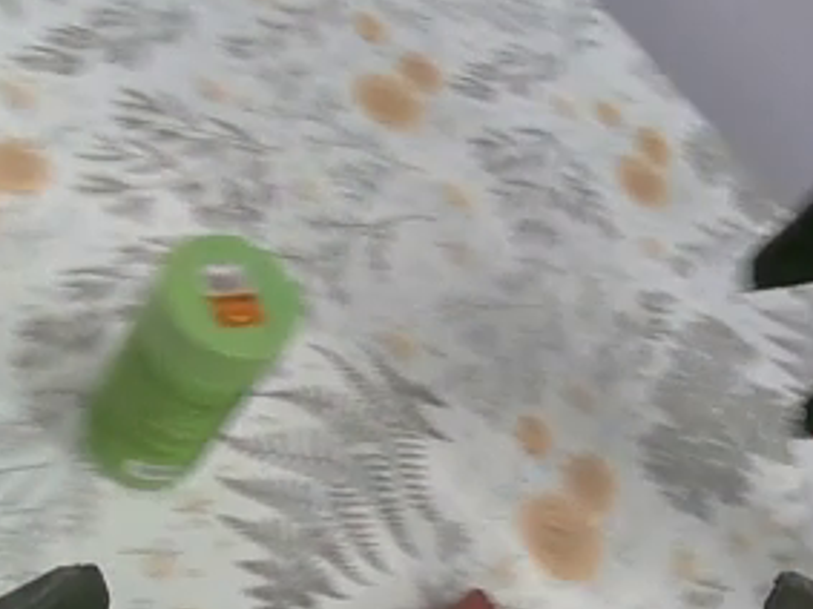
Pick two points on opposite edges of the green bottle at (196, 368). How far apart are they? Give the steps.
Real size ≈ 4.4 cm
Edge pixels: (130, 333), (244, 393)
Apparent size = √((244 - 130)² + (393 - 333)²) = 129 px
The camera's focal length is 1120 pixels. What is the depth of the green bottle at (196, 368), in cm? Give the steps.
Depth = focal length · real size / apparent size = 1120 · 4.4 / 129 = 38.2 cm
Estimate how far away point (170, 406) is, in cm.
39.4
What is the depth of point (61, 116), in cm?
50.9
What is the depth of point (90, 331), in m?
0.467
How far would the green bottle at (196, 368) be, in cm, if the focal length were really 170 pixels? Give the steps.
Depth = focal length · real size / apparent size = 170 · 4.4 / 129 = 5.8 cm
